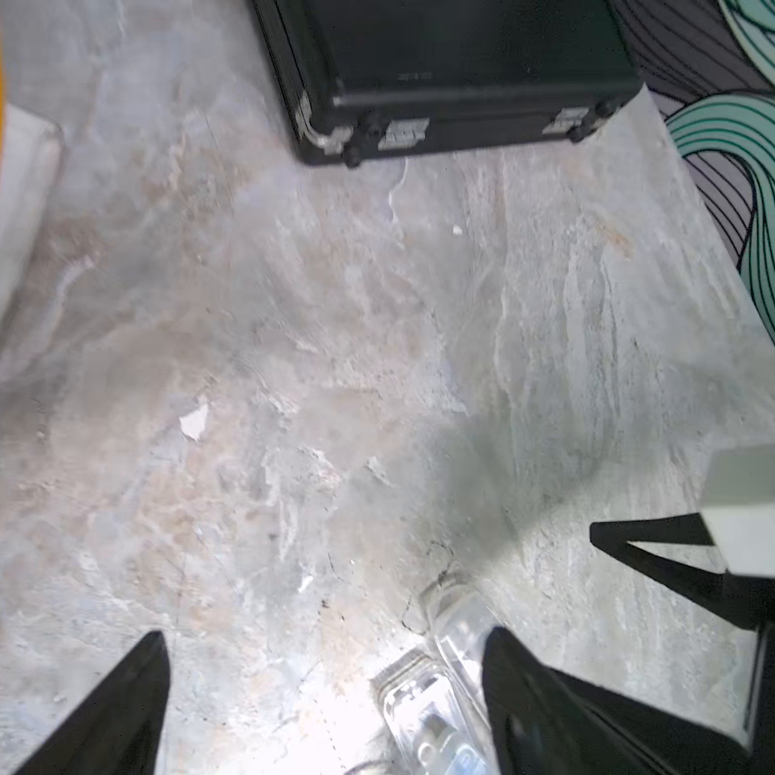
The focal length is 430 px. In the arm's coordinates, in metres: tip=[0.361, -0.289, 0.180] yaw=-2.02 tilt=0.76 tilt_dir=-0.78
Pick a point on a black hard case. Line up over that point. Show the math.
Black hard case: pixel (402, 76)
Going straight down, the gripper lands at: (241, 560)
Gap right in the image ≈ 0.083 m
Gap up in the image ≈ 0.282 m
Image right, in the arm's axes = (cos(yaw), sin(yaw)) = (cos(-2.02), sin(-2.02)) = (-0.434, -0.901)
Image up, in the arm's axes = (-sin(yaw), cos(yaw)) = (0.901, -0.434)
Move = gap right × image right + gap up × image up = 0.083 × (-0.434, -0.901) + 0.282 × (0.901, -0.434) = (0.218, -0.197) m
New position = tip + move = (0.361, -0.289) + (0.218, -0.197) = (0.579, -0.486) m
Length of the move = √(0.218² + (-0.197)²) = 0.294 m
Already lined up (within 0.02 m)? 0.294 ≥ 0.02, so no
